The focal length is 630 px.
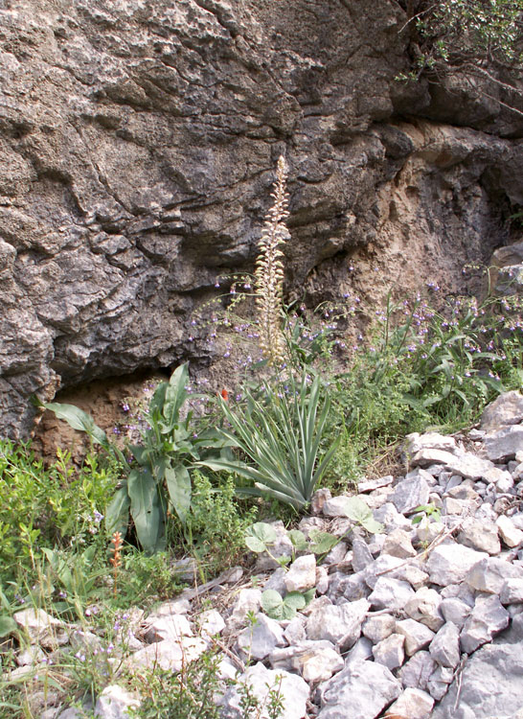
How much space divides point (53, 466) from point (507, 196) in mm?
4189

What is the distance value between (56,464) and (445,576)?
1.86 meters

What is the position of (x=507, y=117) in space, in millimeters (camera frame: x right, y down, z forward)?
(1949, -1918, 4980)

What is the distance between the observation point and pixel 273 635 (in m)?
2.28

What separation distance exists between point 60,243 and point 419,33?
2.88 metres

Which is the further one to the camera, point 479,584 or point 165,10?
point 165,10

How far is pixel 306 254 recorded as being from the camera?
4.47m

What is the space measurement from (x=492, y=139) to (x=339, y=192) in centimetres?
160

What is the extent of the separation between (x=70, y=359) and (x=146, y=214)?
93 cm

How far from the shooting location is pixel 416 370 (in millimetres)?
4078

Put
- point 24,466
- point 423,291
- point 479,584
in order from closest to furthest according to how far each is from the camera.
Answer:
point 479,584 < point 24,466 < point 423,291

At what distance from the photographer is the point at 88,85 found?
10.7ft

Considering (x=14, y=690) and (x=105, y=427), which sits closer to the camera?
(x=14, y=690)

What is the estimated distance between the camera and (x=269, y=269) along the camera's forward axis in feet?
9.62

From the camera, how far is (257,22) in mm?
3639

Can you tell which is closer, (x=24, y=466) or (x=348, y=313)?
(x=24, y=466)

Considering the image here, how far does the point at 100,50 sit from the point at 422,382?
2645 millimetres

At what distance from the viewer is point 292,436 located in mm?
3123

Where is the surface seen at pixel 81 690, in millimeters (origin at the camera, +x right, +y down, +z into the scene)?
(-618, 1139, 2160)

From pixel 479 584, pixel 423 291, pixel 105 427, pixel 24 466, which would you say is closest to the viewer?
pixel 479 584

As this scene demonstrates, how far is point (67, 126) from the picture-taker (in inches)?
128

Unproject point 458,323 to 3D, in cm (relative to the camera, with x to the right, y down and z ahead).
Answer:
(137, -25, 438)

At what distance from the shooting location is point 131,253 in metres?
3.64
